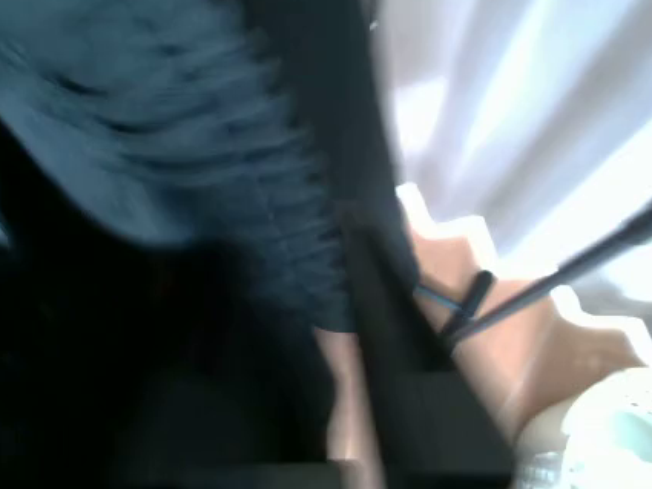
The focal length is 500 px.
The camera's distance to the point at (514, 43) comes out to 68.0 centimeters.
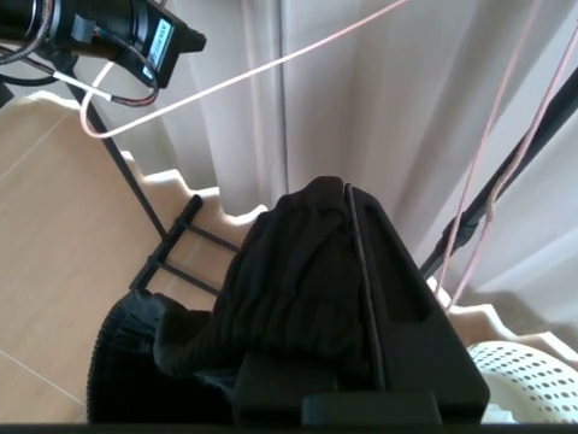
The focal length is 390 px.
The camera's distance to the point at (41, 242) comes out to 141.3 centimeters.
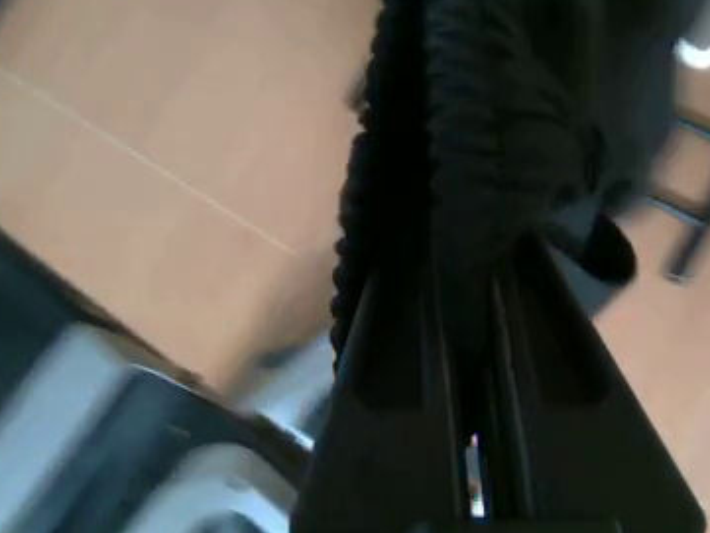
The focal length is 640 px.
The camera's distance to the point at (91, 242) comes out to 153.5 centimeters.
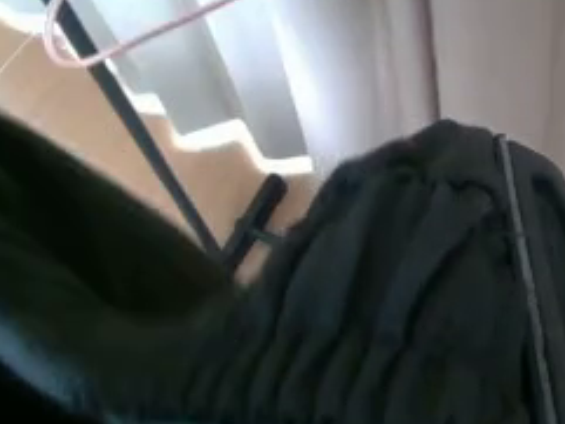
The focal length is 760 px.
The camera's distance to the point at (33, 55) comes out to 183.1 centimeters.
